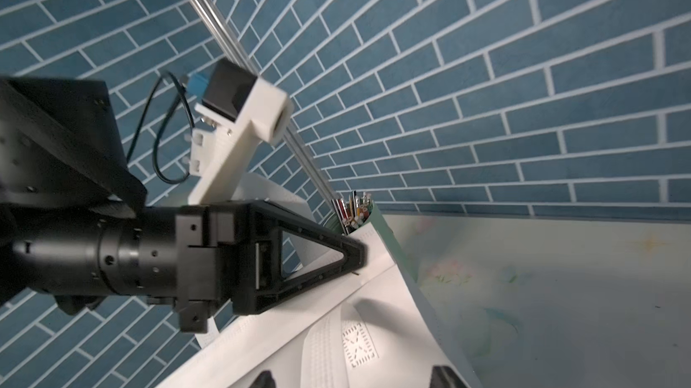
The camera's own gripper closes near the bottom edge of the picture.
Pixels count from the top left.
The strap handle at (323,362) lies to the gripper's left.
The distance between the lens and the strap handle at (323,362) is 15.8 centimetres.
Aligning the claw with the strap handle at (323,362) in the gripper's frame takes 1.4 centimetres left and 5.0 centimetres down.
